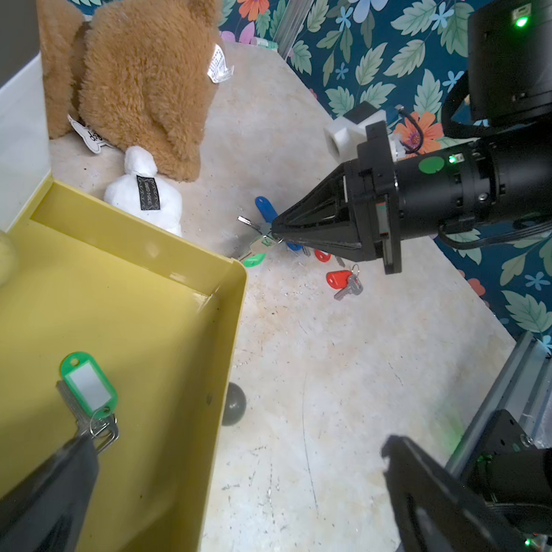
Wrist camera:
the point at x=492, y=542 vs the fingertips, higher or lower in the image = lower
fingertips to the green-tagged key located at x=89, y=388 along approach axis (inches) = 3.7
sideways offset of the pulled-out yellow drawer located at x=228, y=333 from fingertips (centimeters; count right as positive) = -1.3
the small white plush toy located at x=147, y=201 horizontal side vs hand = left
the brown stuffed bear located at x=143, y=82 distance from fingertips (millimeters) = 298
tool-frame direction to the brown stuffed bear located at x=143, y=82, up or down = up
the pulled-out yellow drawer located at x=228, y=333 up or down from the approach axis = down
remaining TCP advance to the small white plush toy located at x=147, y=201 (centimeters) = 21.1
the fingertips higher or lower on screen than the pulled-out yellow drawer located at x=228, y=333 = lower
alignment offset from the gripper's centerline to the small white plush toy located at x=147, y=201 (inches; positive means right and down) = [-3.4, -0.8]
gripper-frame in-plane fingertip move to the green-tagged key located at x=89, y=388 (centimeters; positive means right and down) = [-10.7, 7.1]
